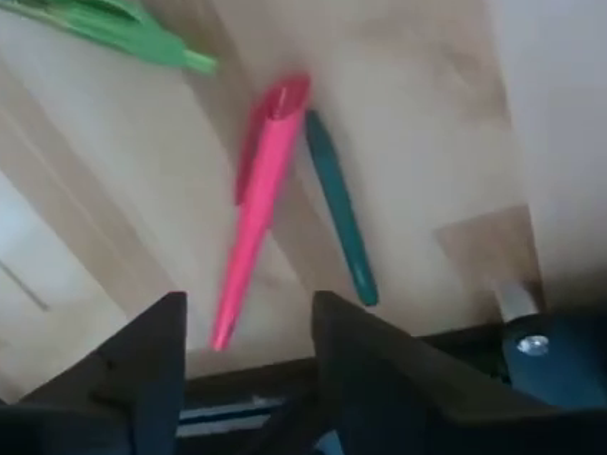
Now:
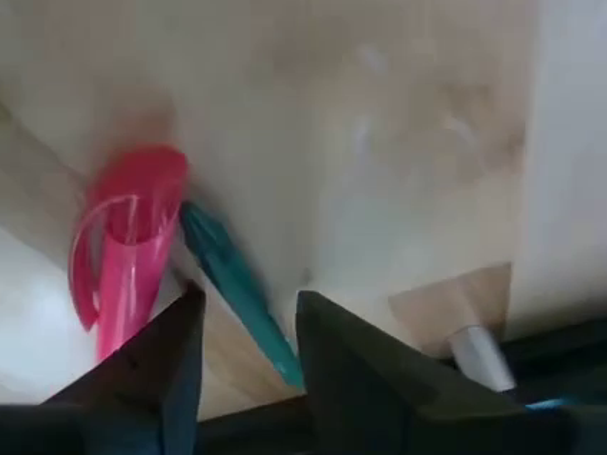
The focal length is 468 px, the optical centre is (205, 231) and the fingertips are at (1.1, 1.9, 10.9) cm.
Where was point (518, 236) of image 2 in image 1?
[525, 182]
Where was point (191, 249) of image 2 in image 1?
[306, 139]
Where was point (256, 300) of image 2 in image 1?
[342, 191]
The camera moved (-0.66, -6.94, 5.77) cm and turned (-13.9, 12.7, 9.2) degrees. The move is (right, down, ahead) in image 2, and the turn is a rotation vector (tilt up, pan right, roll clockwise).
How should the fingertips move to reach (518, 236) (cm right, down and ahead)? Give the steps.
Same point in image 1: (525, 182)
Lens distortion: small
Without the rotation = (525, 182) rotated by (13.9, -12.7, -9.2) degrees = (386, 33)
Parallax in y = 33 - 236 = -203 px
Pixels from centre = 33 - 231 = -198 px
Depth = (focal length * move down - pixels from centre * move ahead) / parallax = (468 * (-6.94) - (-198) * 5.77) / (-203) = (-3247.92 - (-1142.46)) / (-203) = -2105.46 / (-203) = 10.4 cm
Right of the camera = (x - centre x) * depth / focal length = (518 - 205) * 10.4 / 468 = 7.0 cm
Down from the camera = (y - centre y) * depth / focal length = (236 - 231) * 10.4 / 468 = 0.1 cm
Offset = (right, down, depth) - fingertips = (7.0, 0.1, 10.4) - (1.1, 1.9, 10.9) = (5.9, -1.8, -0.5) cm
Would the fingertips close on that exact spot? no
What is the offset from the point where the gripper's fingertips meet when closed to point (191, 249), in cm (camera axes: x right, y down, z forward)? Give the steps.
Same point in image 1: (306, 139)
Lens distortion: small
Without the rotation = (306, 139) rotated by (13.9, -12.7, -9.2) degrees = (178, 8)
Parallax in y = 8 - 249 = -241 px
Pixels from centre = 8 - 231 = -223 px
Depth = (focal length * move down - pixels from centre * move ahead) / parallax = (468 * (-6.94) - (-223) * 5.77) / (-241) = (-3247.92 - (-1286.71)) / (-241) = -1961.21 / (-241) = 8.1 cm
Right of the camera = (x - centre x) * depth / focal length = (191 - 205) * 8.1 / 468 = -0.2 cm
Down from the camera = (y - centre y) * depth / focal length = (249 - 231) * 8.1 / 468 = 0.3 cm
Offset = (right, down, depth) - fingertips = (-0.2, 0.3, 8.1) - (1.1, 1.9, 10.9) = (-1.3, -1.6, -2.8) cm
Would the fingertips close on that exact spot? no
